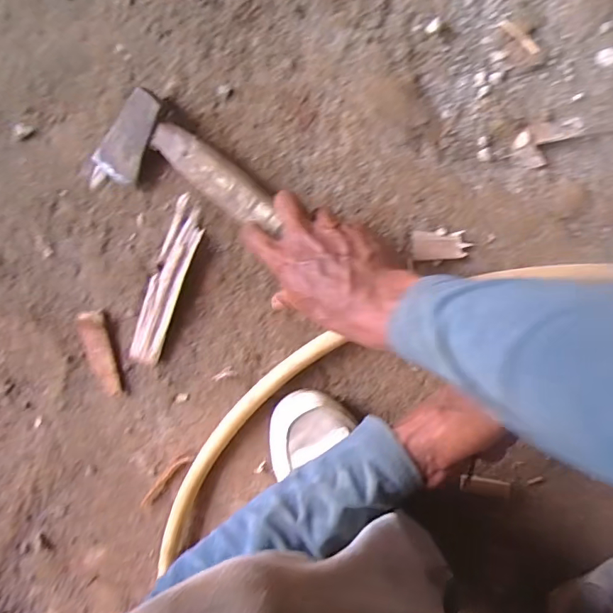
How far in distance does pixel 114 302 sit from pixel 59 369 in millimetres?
104

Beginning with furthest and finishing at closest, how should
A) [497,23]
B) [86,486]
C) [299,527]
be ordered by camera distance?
[86,486] → [497,23] → [299,527]

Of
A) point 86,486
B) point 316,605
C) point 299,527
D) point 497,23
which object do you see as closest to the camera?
point 316,605

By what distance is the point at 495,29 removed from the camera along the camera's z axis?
438 millimetres

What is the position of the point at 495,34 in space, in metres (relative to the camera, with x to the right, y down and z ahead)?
(0.178, -0.256, 0.439)

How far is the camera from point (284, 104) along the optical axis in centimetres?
45.3

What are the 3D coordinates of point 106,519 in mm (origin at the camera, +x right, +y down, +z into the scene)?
(-237, 253, 553)

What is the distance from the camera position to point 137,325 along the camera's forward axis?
1.601 feet

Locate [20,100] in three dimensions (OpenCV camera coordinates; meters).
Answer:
(-0.291, -0.210, 0.476)

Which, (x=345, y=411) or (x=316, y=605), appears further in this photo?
(x=345, y=411)

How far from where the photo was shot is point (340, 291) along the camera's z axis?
0.344m

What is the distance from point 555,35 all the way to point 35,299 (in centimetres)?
58.7

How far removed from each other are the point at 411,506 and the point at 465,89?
41.7 cm

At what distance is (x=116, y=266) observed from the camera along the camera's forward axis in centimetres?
48.6

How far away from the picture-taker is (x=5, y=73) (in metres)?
0.481

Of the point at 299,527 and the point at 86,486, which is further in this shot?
the point at 86,486

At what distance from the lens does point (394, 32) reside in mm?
450

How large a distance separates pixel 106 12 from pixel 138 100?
11.6 cm

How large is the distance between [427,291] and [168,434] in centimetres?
36.0

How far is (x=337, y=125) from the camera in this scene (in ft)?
1.483

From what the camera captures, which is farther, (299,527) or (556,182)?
(556,182)

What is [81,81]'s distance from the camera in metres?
0.473

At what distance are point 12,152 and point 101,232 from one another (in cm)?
12.4
